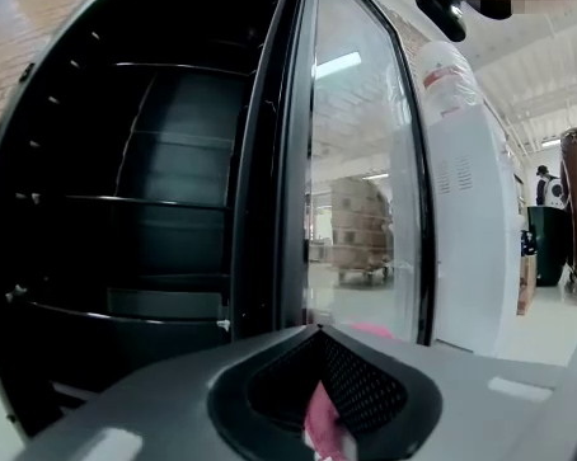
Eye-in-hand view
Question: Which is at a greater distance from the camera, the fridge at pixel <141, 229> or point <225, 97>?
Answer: Point <225, 97> lies farther out.

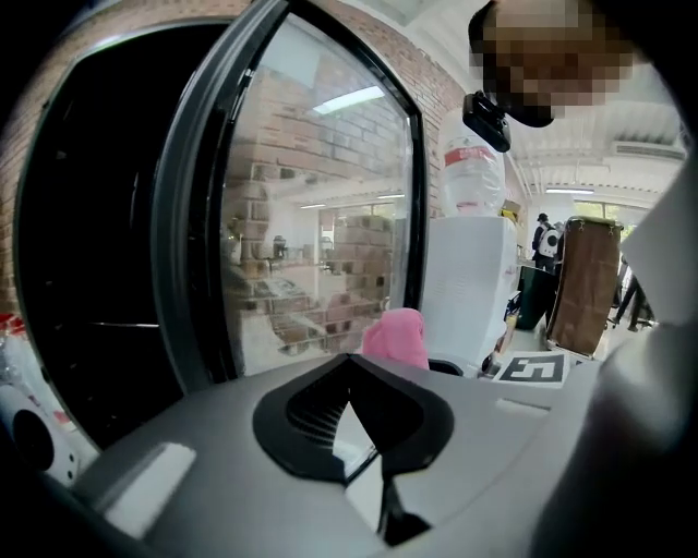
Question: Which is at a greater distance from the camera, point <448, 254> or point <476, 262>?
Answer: Point <448, 254> lies farther out.

